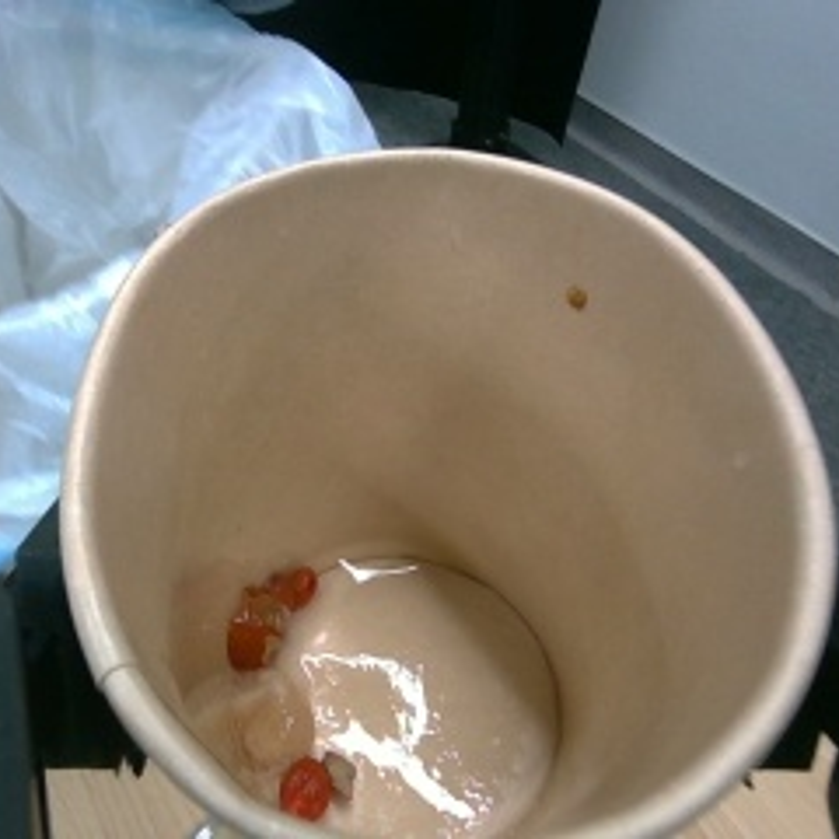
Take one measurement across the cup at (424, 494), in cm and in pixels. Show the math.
Physical size: about 7.2 cm
Edges: (64, 494), (830, 494)
Size in pixels = 830 - 64 = 766 px
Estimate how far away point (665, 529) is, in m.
0.10
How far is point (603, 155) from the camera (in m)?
1.76
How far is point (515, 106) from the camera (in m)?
1.61
